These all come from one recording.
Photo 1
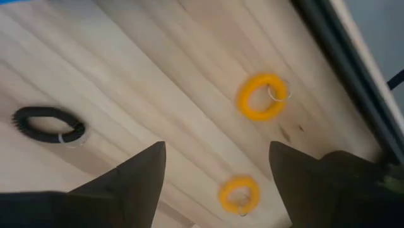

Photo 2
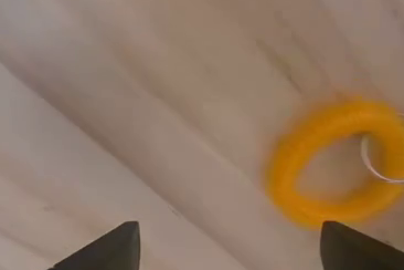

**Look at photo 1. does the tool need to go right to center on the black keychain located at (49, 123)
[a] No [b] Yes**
a

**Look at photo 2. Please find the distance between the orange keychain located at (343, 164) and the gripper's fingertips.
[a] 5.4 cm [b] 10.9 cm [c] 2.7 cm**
a

